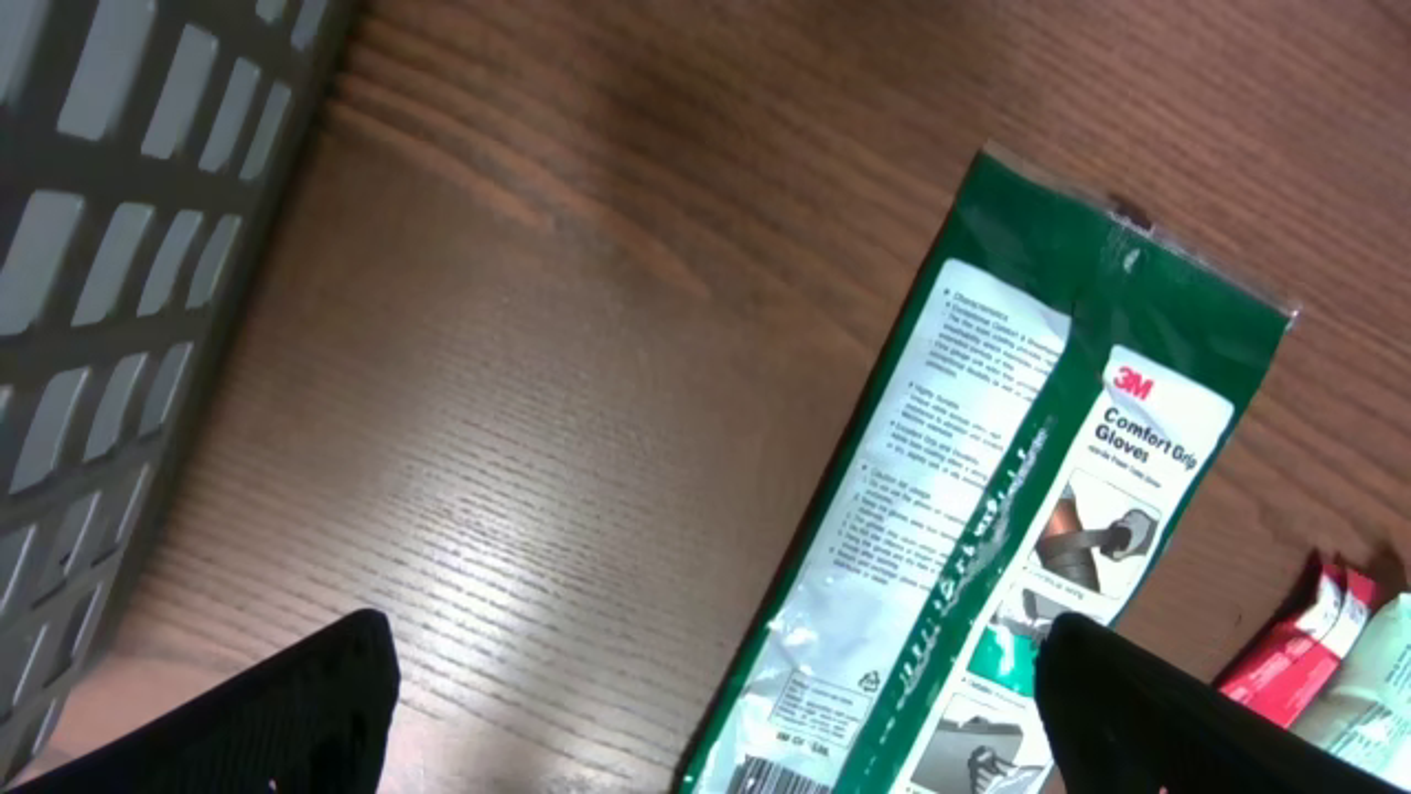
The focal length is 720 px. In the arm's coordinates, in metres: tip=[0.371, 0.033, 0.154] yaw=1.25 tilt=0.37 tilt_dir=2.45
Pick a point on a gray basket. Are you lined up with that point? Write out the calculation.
Gray basket: at (159, 89)
Going straight down, the gripper lands at: (645, 444)
Offset right in the picture ≈ -0.096 m
Offset up in the picture ≈ 0.087 m
Picture right, in the arm's axes = (cos(yaw), sin(yaw)) = (cos(1.25), sin(1.25)) = (0.315, 0.949)
Picture up, in the arm's axes = (-sin(yaw), cos(yaw)) = (-0.949, 0.315)
Move = offset right * picture right + offset up * picture up = -0.096 * (0.315, 0.949) + 0.087 * (-0.949, 0.315) = (-0.113, -0.064) m
Target = tip + move = (0.371, 0.033) + (-0.113, -0.064) = (0.258, -0.031) m
Distance to move = sqrt((-0.113)^2 + (-0.064)^2) = 0.130 m
Lined up (within 0.02 m)? 0.130 >= 0.02, so no
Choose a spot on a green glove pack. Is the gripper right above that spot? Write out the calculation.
Green glove pack: at (1074, 360)
Going straight down, the gripper lands at: (645, 444)
Offset right in the picture ≈ 0.151 m
Offset up in the picture ≈ 0.030 m
Picture right, in the arm's axes = (cos(yaw), sin(yaw)) = (cos(1.25), sin(1.25)) = (0.315, 0.949)
Picture up, in the arm's axes = (-sin(yaw), cos(yaw)) = (-0.949, 0.315)
Move = offset right * picture right + offset up * picture up = 0.151 * (0.315, 0.949) + 0.030 * (-0.949, 0.315) = (0.019, 0.153) m
Target = tip + move = (0.371, 0.033) + (0.019, 0.153) = (0.390, 0.186) m
Distance to move = sqrt(0.019^2 + 0.153^2) = 0.154 m
Lined up (within 0.02 m)? 0.154 >= 0.02, so no
